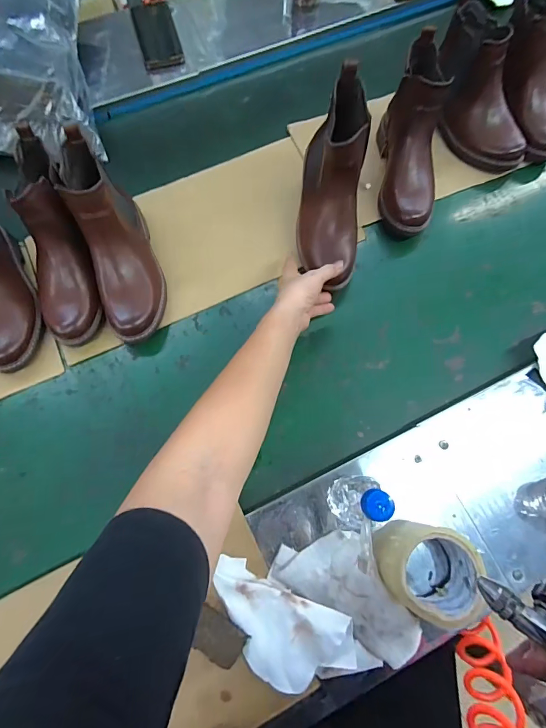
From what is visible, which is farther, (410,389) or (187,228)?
(187,228)

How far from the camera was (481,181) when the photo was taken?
69.5 cm

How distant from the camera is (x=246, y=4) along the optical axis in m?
1.386

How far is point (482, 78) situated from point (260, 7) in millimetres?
1232

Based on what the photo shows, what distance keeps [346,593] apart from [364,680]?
0.332 ft

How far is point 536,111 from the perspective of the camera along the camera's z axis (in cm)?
67.2

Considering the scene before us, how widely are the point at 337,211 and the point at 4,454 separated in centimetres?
58.4

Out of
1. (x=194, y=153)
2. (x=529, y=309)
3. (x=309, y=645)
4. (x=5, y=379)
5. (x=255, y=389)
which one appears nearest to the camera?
(x=255, y=389)

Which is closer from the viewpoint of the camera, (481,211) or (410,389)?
(410,389)

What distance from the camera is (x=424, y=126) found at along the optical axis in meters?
0.584

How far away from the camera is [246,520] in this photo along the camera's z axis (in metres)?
0.475

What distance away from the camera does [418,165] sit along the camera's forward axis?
2.003 ft

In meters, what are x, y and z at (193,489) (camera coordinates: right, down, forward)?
(-0.060, 0.093, 0.280)

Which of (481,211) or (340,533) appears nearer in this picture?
(340,533)

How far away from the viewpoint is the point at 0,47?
57.0 cm

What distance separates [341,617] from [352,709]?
0.584ft

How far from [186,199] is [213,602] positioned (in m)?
0.594

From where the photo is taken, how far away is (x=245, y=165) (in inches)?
25.19

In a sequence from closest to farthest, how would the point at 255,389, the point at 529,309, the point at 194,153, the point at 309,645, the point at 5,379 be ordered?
the point at 255,389 → the point at 309,645 → the point at 5,379 → the point at 529,309 → the point at 194,153

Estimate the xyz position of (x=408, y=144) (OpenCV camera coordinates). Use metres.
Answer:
(0.217, -0.351, 0.600)

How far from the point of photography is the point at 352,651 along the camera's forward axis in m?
0.426

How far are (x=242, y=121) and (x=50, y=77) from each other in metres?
0.332

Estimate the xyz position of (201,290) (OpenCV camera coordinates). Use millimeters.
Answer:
(-117, -121, 616)
